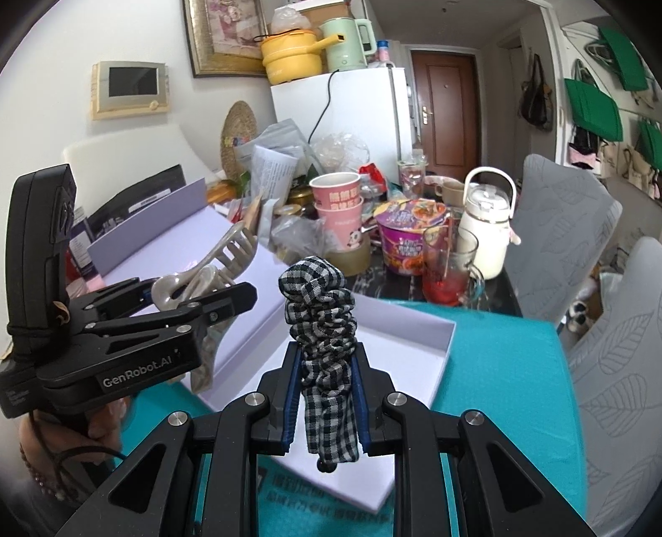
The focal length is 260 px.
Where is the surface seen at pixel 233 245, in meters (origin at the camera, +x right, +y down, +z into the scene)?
(-0.069, -0.017, 0.173)

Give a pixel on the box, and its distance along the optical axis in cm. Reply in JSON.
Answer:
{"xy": [415, 352], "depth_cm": 30.5}

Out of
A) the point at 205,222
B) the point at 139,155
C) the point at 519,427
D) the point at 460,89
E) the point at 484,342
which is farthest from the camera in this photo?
the point at 460,89

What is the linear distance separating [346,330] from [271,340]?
9.61 inches

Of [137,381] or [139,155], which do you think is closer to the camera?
[137,381]

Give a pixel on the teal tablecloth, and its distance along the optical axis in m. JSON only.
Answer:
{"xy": [507, 373], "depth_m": 0.245}

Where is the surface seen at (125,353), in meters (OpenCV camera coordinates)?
(-0.078, 0.031, 0.071)

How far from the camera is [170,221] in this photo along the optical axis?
34.2cm

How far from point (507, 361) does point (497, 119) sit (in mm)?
3260

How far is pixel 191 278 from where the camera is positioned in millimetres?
163

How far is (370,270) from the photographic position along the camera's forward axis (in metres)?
0.484

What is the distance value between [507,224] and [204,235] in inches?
19.17

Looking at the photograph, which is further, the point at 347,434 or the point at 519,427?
the point at 519,427

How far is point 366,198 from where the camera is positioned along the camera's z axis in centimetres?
65.6

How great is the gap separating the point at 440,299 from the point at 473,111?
11.996 ft

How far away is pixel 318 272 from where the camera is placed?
0.354ft

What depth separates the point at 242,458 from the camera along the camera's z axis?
47 mm

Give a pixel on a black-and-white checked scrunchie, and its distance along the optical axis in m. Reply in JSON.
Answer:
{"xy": [323, 327], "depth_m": 0.106}

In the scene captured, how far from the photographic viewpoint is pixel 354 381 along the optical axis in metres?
0.092

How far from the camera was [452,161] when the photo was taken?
3.184 meters
